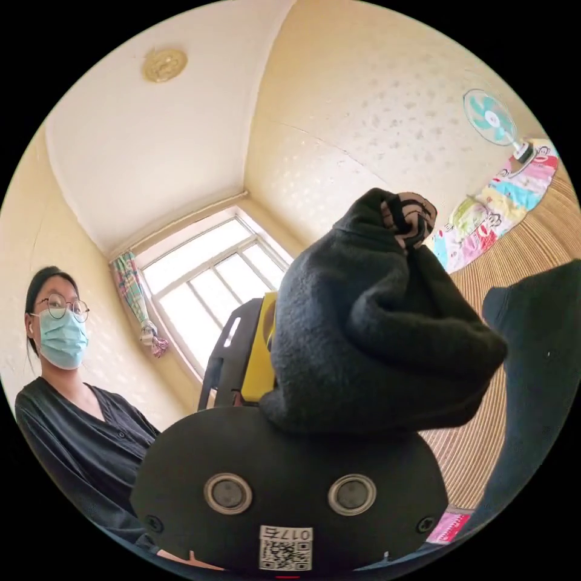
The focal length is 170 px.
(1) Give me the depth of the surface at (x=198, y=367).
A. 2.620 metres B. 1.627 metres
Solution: B. 1.627 metres
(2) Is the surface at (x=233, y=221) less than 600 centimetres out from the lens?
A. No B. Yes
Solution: B. Yes
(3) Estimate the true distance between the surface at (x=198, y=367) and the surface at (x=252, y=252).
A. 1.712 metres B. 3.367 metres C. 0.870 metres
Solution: A. 1.712 metres
